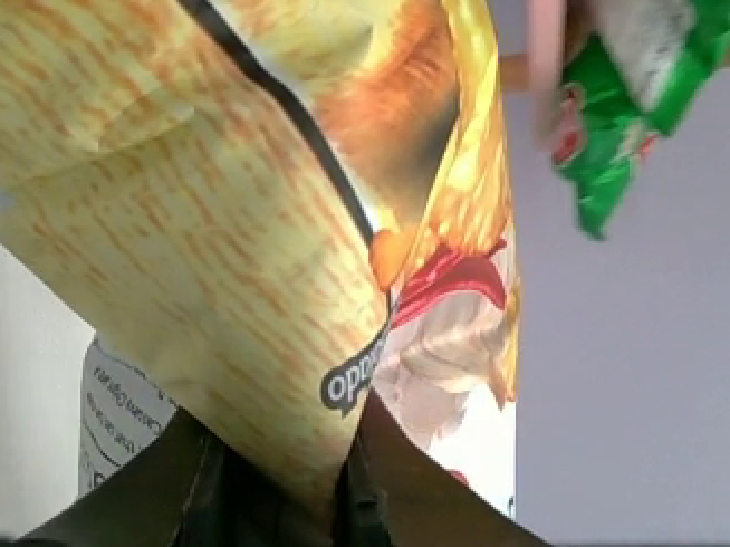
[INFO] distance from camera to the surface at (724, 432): 74.3 centimeters.
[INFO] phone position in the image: No phone in this image.
